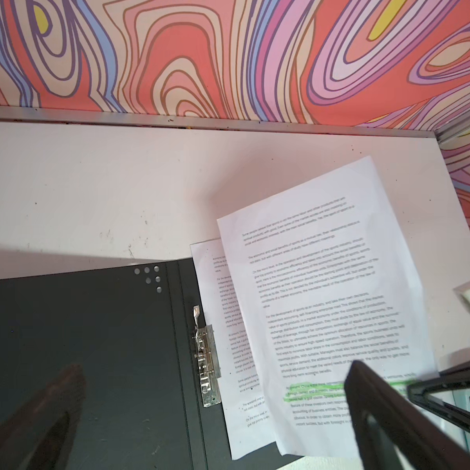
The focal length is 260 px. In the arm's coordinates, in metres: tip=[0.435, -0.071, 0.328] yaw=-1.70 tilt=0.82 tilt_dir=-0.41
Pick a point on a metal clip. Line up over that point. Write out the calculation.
Metal clip: at (206, 362)
Spot straight below the gripper: (145, 339)
Gap right in the image ≈ 0.090 m
Gap up in the image ≈ -0.033 m
Image right, in the arm's axes = (cos(yaw), sin(yaw)) = (cos(-1.70), sin(-1.70)) = (-0.129, -0.992)
Image up, in the arm's axes = (-sin(yaw), cos(yaw)) = (0.992, -0.129)
Move = gap right × image right + gap up × image up = 0.090 × (-0.129, -0.992) + (-0.033) × (0.992, -0.129) = (-0.044, -0.085) m
New position = tip + move = (0.435, -0.071) + (-0.044, -0.085) = (0.391, -0.156) m
Distance to move = √((-0.044)² + (-0.085)²) = 0.096 m
Lined up before moving (within 0.02 m)? 0.096 ≥ 0.02, so no
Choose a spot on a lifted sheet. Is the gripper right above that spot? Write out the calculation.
Lifted sheet: at (320, 285)
Spot straight below the gripper: (145, 339)
Gap right in the image ≈ 0.188 m
Gap up in the image ≈ 0.058 m
Image right, in the arm's axes = (cos(yaw), sin(yaw)) = (cos(-1.70), sin(-1.70)) = (-0.129, -0.992)
Image up, in the arm's axes = (-sin(yaw), cos(yaw)) = (0.992, -0.129)
Move = gap right × image right + gap up × image up = 0.188 × (-0.129, -0.992) + 0.058 × (0.992, -0.129) = (0.033, -0.194) m
New position = tip + move = (0.435, -0.071) + (0.033, -0.194) = (0.468, -0.265) m
Distance to move = √(0.033² + (-0.194)²) = 0.197 m
Lined up (within 0.02 m)? 0.197 ≥ 0.02, so no
